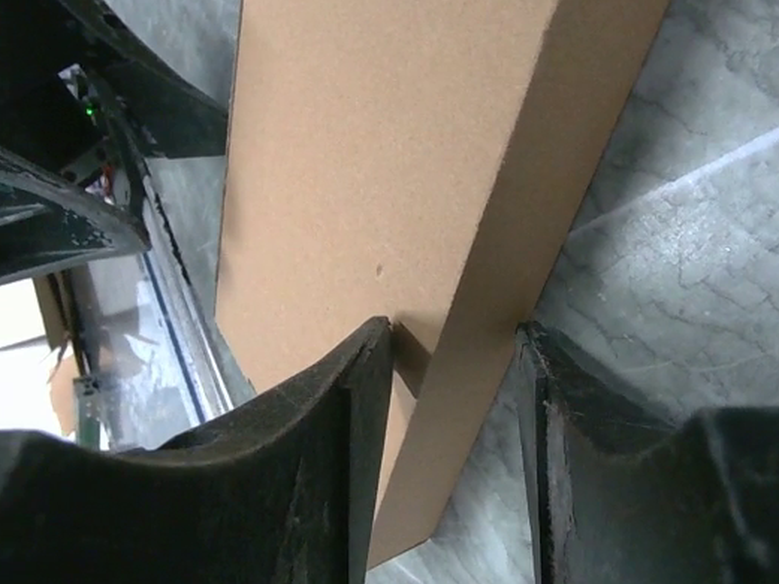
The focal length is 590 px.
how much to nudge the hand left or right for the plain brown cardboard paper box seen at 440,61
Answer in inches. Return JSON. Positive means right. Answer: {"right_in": -0.2}
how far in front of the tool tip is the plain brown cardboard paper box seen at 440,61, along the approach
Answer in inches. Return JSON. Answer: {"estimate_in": 1.0}
